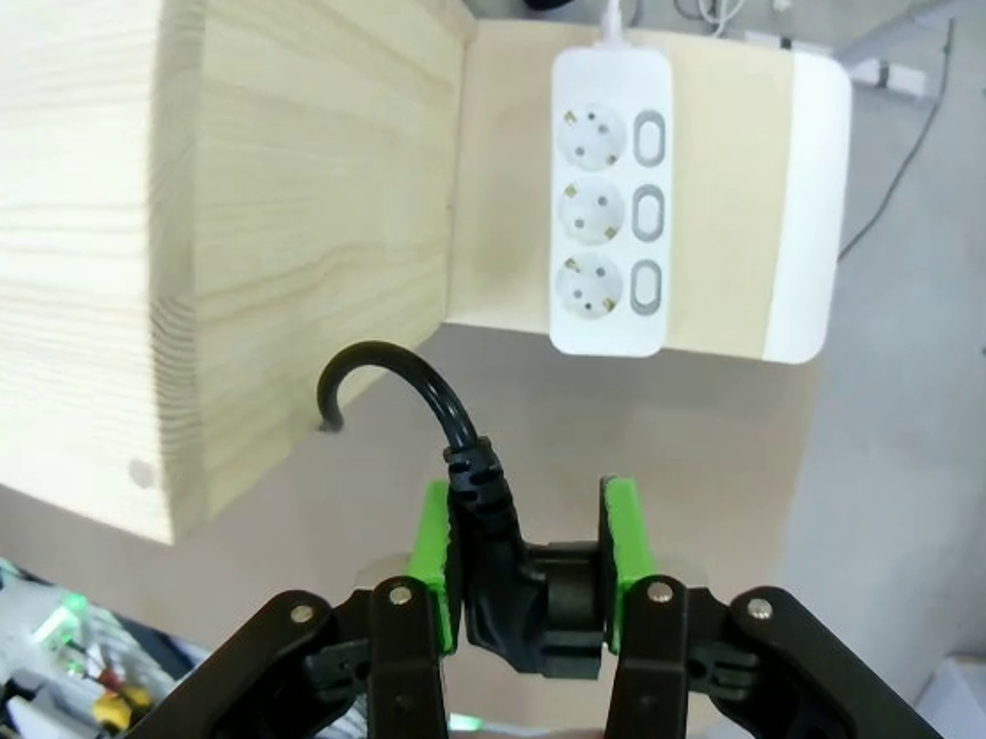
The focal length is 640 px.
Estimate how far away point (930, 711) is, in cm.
141.4
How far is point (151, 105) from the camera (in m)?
0.12
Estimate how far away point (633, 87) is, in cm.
33.8
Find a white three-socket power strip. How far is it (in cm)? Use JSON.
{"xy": [614, 103], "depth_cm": 34.1}
